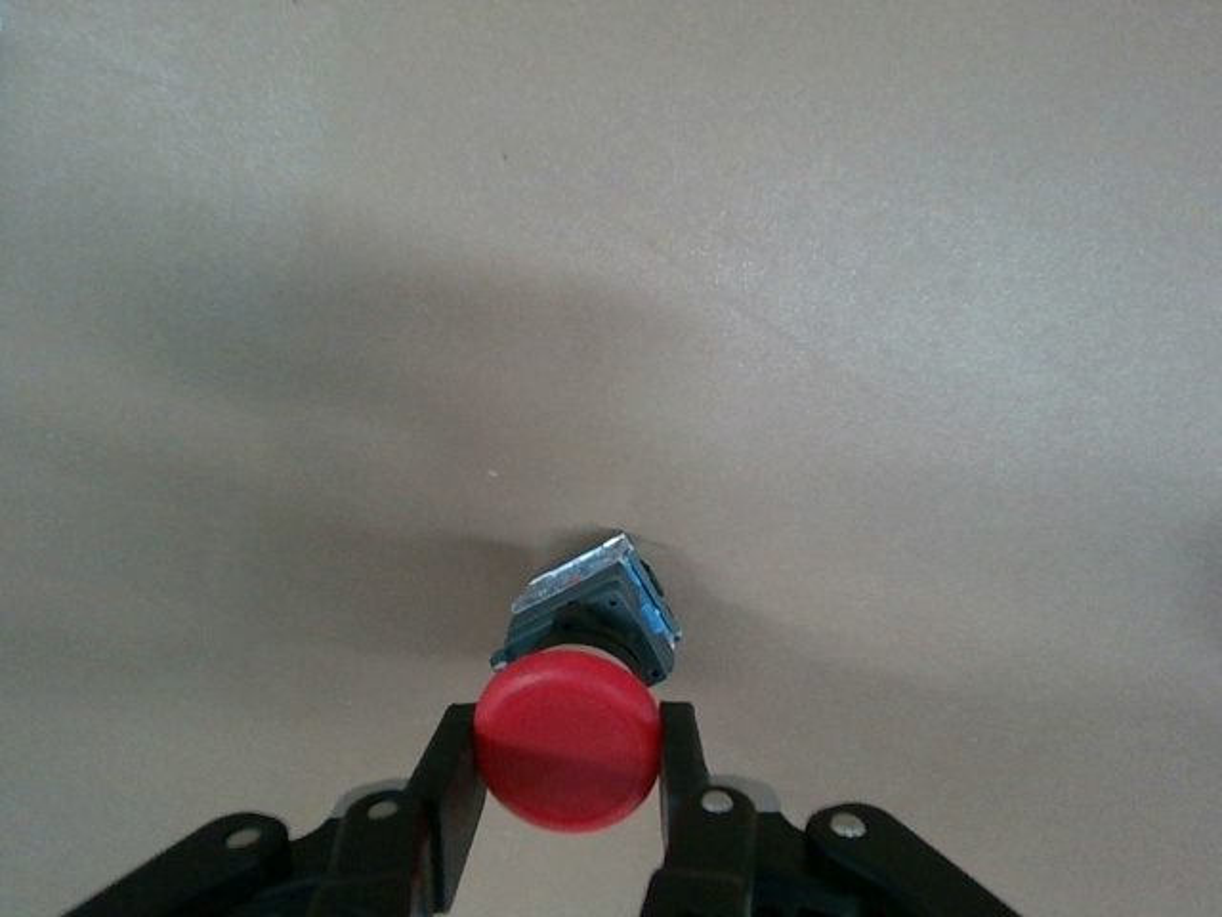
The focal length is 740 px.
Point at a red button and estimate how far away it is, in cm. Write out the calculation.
Position in the image: (566, 721)
Opposite edges: (476, 741), (659, 741)
Size in the image = 659 - 476 = 183 px
True size: about 3.5 cm
Depth = focal length * true size / size in the image = 740 * 3.5 / 183 = 14.2 cm
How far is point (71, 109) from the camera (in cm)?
18.8
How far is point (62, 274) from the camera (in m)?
0.196
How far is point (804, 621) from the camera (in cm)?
21.9
